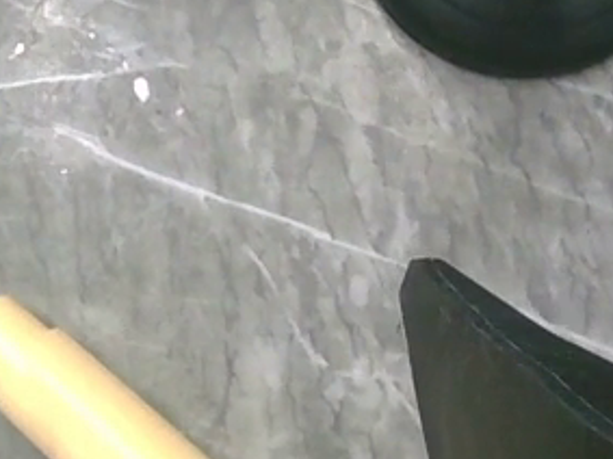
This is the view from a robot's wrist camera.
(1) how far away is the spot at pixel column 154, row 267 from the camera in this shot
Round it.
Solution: 12 inches
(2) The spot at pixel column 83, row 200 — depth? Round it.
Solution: 12 inches
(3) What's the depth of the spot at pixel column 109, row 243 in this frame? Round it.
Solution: 12 inches
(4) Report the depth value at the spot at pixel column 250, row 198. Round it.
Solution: 12 inches
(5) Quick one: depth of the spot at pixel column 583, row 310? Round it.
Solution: 12 inches
